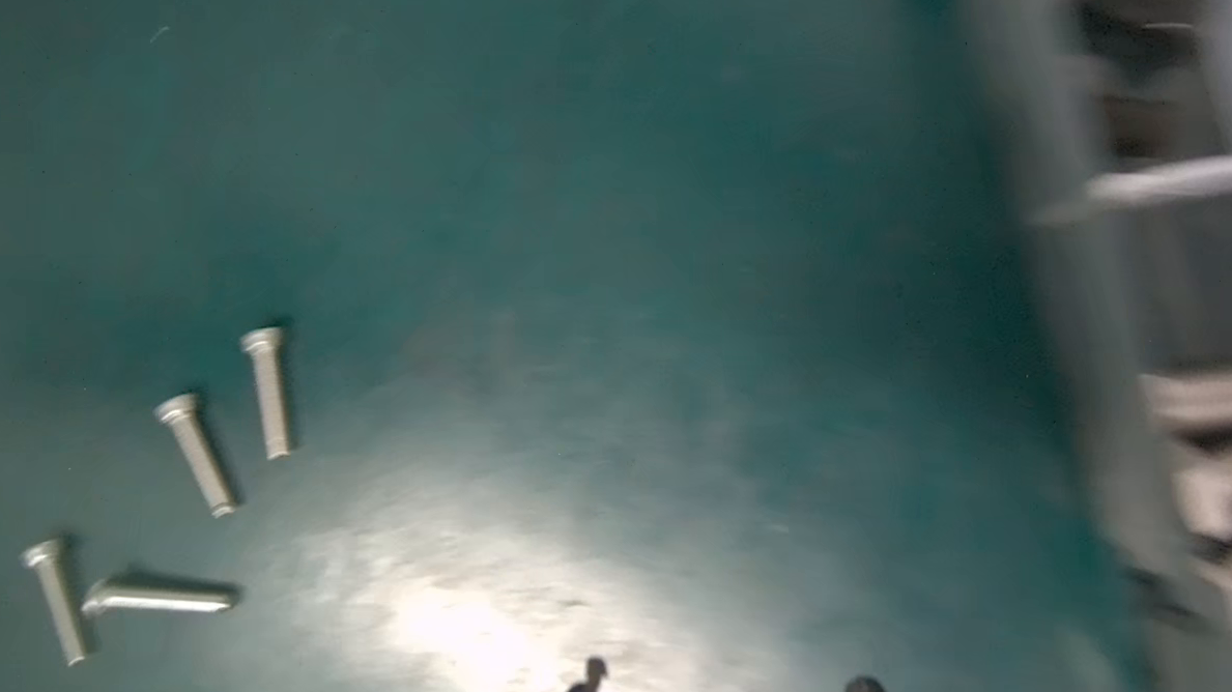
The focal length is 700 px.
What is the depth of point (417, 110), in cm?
21.3
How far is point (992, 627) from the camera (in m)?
0.198
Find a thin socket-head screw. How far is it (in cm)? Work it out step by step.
Pixel: (181, 411)
Opposite edges: (172, 398), (229, 512)
Size in the image = √((229 − 172)² + (512 − 398)²) = 127 px
Actual size ≈ 3.7 cm
Depth = focal length × actual size / size in the image = 700 × 3.7 / 127 = 20.4 cm
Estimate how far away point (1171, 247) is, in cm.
19.6
